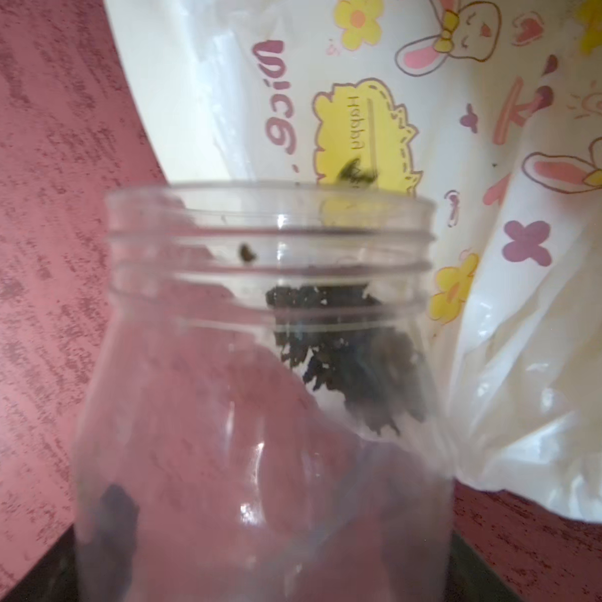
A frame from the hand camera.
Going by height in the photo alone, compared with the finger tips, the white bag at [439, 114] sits higher.
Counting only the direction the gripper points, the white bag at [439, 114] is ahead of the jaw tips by 7 in.
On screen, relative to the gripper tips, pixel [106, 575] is lower.
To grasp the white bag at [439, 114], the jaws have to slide right.
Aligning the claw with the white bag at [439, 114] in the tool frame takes 5 in to the right and 4 in up.
